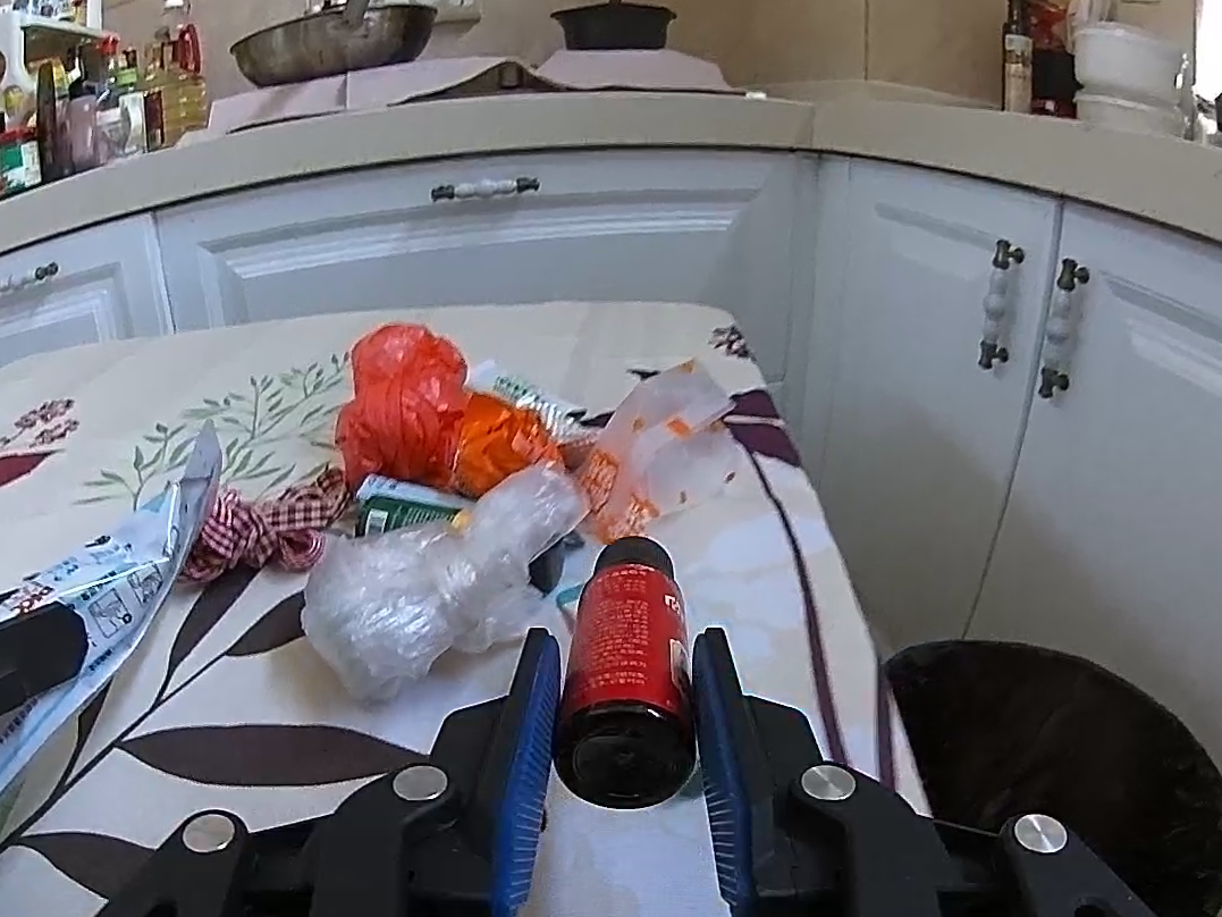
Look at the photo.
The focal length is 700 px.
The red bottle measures 0.8 inches across.
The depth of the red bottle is 4.5 inches.
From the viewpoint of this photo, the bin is 15.8 inches away.
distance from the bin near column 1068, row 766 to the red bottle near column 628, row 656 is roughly 18.2 inches
